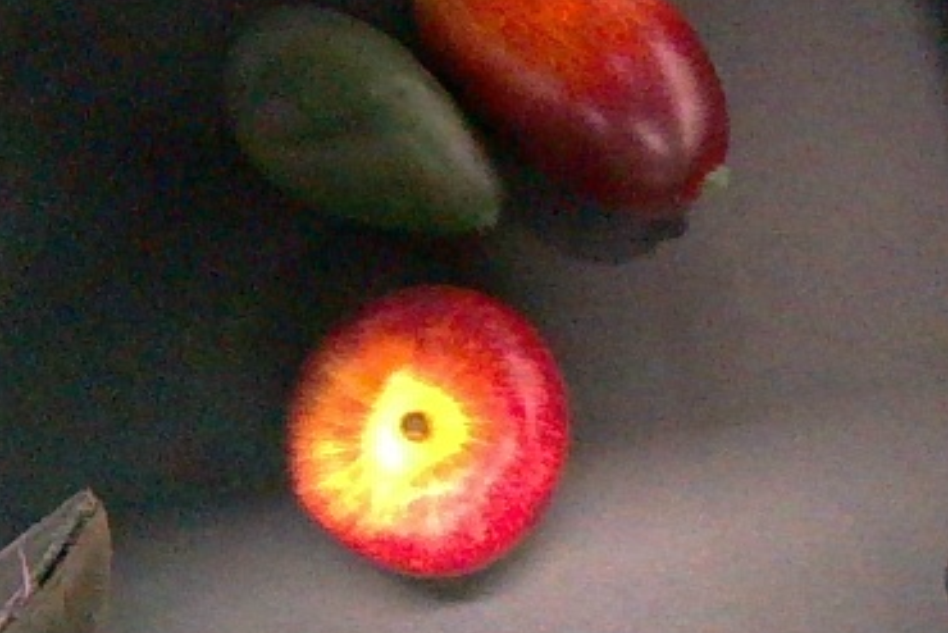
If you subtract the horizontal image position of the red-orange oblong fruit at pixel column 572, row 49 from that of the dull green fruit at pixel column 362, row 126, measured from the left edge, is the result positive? No.
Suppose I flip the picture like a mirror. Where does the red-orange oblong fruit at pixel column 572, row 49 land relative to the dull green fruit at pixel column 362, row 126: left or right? Left.
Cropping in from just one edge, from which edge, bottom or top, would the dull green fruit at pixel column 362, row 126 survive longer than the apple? Bottom.
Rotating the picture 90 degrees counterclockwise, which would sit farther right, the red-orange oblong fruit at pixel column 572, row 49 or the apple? The apple.
